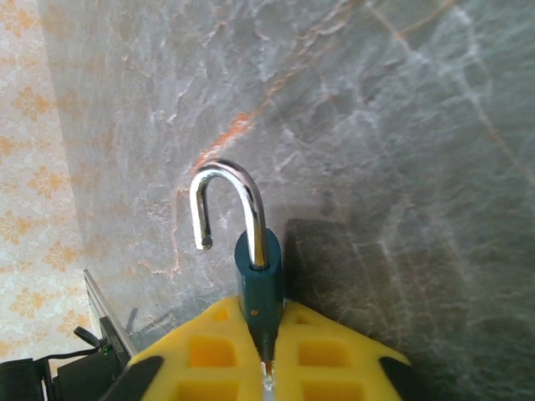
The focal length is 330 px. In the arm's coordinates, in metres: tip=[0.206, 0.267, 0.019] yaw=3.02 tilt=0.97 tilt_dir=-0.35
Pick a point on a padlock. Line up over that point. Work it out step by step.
Padlock: at (258, 279)
Where the gripper would land: (288, 313)
Error right in the image ≈ 0.011 m (measured parallel to the ground, though from here the point appears left of the landing spot)
Error up in the image ≈ 0.020 m
Image right, in the arm's axes = (cos(yaw), sin(yaw)) = (cos(3.02), sin(3.02)) = (-0.993, 0.121)
Image up, in the arm's axes = (-sin(yaw), cos(yaw)) = (-0.121, -0.993)
Move = error right × image right + error up × image up = 0.011 × (-0.993, 0.121) + 0.020 × (-0.121, -0.993) = (-0.013, -0.019) m
New position = tip + move = (0.206, 0.267) + (-0.013, -0.019) = (0.193, 0.248) m
Length of the move = √((-0.013)² + (-0.019)²) = 0.023 m
Lined up already (within 0.02 m)? 0.023 ≥ 0.02, so no
